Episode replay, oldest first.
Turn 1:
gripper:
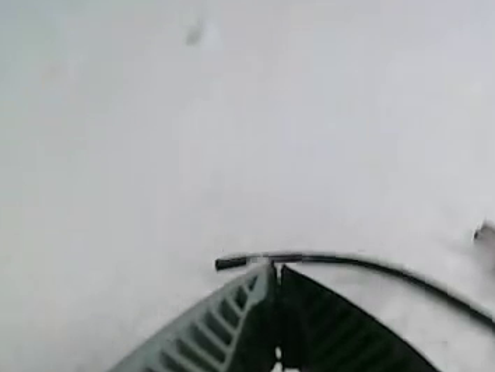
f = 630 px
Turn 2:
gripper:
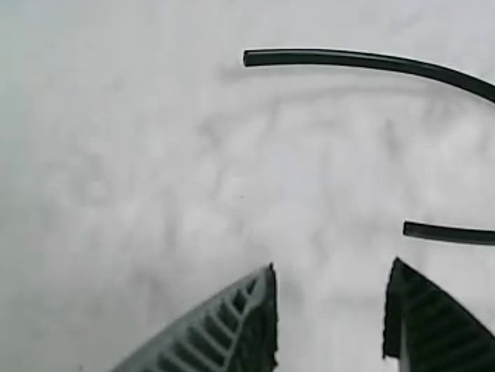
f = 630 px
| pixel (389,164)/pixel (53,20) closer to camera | Pixel (389,164) |
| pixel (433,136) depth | 0.167 m |
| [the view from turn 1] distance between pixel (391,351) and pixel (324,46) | 0.211 m |
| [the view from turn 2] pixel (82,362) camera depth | 0.157 m |
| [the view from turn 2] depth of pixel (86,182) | 0.174 m |
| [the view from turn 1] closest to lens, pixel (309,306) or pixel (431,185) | Pixel (309,306) |
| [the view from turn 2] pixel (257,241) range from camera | 0.163 m |
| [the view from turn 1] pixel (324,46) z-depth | 0.293 m |
